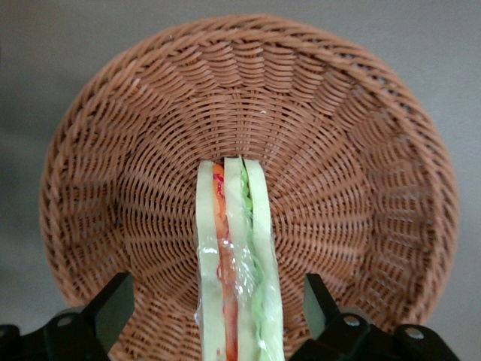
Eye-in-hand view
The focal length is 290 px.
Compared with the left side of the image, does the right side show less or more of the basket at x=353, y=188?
more
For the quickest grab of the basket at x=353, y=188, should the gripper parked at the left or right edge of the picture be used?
right
